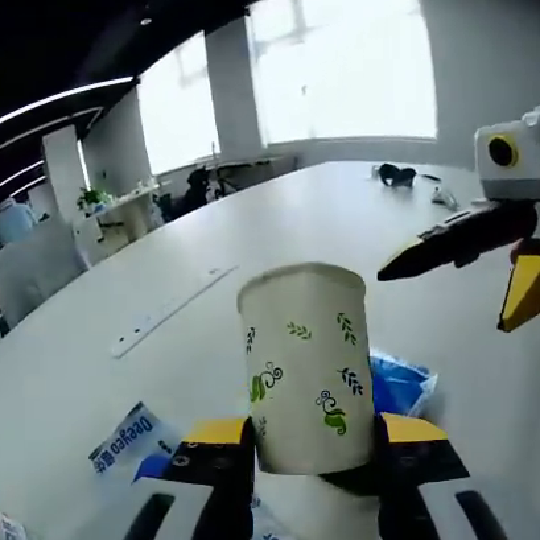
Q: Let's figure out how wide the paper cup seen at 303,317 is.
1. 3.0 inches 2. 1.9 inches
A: 2. 1.9 inches
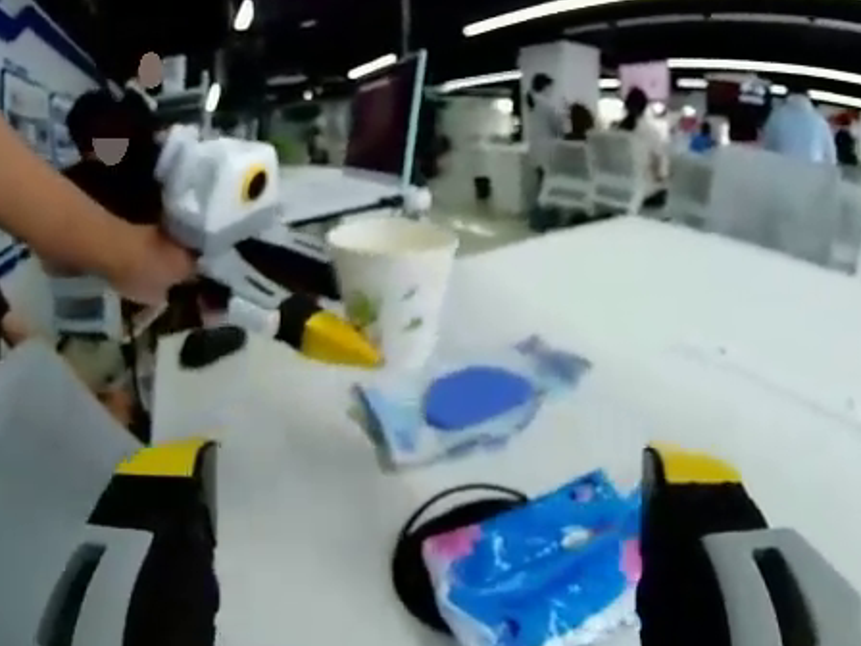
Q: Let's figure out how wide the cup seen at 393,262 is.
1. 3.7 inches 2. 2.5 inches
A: 2. 2.5 inches
